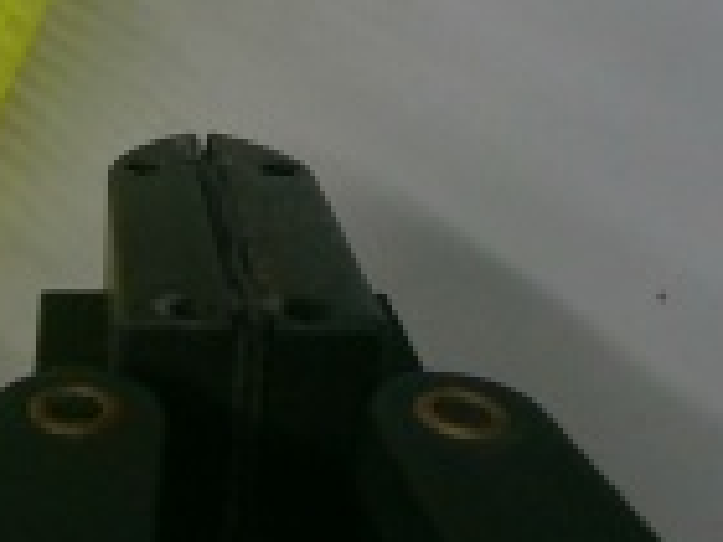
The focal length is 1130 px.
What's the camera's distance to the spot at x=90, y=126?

roughly 131 mm

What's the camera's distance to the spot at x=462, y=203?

roughly 128 mm

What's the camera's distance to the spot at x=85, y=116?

roughly 132 mm

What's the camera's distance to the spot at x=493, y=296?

roughly 124 mm

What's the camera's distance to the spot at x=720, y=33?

roughly 134 mm

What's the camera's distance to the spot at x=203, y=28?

roughly 135 mm

